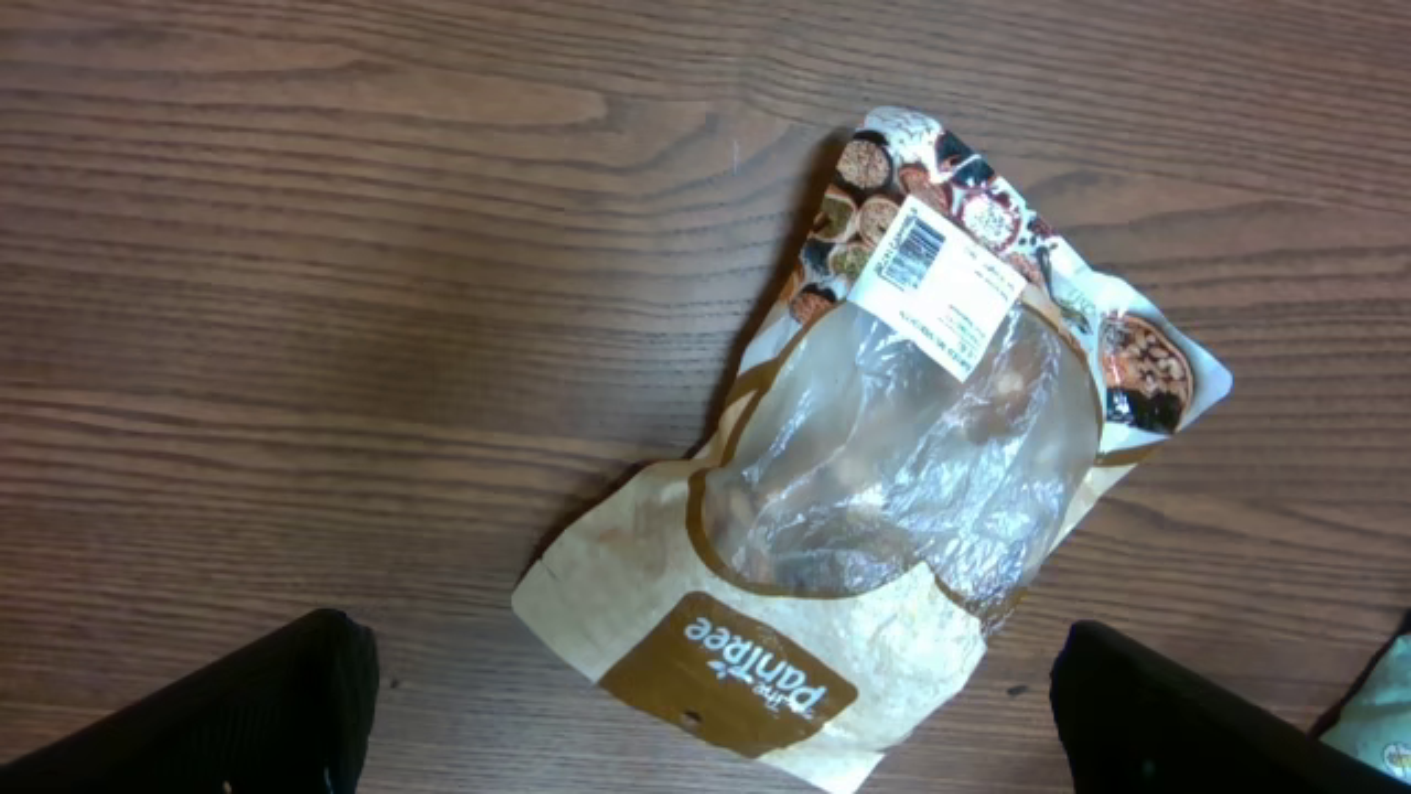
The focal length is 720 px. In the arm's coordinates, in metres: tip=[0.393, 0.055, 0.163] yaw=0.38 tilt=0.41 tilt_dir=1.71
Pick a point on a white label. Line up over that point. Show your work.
White label: pixel (938, 287)
Going straight down, the gripper lands at: (660, 467)
Offset right in the picture ≈ 0.081 m
Offset up in the picture ≈ 0.061 m
Picture right, in the arm's axes = (cos(yaw), sin(yaw)) = (cos(0.38), sin(0.38)) = (0.929, 0.371)
Picture up, in the arm's axes = (-sin(yaw), cos(yaw)) = (-0.371, 0.929)
Move = offset right * picture right + offset up * picture up = 0.081 * (0.929, 0.371) + 0.061 * (-0.371, 0.929) = (0.053, 0.087) m
Target = tip + move = (0.393, 0.055) + (0.053, 0.087) = (0.446, 0.142) m
Length of the move = sqrt(0.053^2 + 0.087^2) = 0.102 m
Lined up before moving (within 0.02 m)? 0.102 >= 0.02, so no
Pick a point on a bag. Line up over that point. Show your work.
Bag: pixel (777, 594)
Going straight down, the gripper lands at: (660, 467)
Offset right in the picture ≈ 0.035 m
Offset up in the picture ≈ -0.033 m
Picture right, in the arm's axes = (cos(yaw), sin(yaw)) = (cos(0.38), sin(0.38)) = (0.929, 0.371)
Picture up, in the arm's axes = (-sin(yaw), cos(yaw)) = (-0.371, 0.929)
Move = offset right * picture right + offset up * picture up = 0.035 * (0.929, 0.371) + (-0.033) * (-0.371, 0.929) = (0.045, -0.018) m
Target = tip + move = (0.393, 0.055) + (0.045, -0.018) = (0.438, 0.037) m
Length of the move = sqrt(0.045^2 + (-0.018)^2) = 0.048 m
Lined up before moving (within 0.02 m)? 0.048 >= 0.02, so no
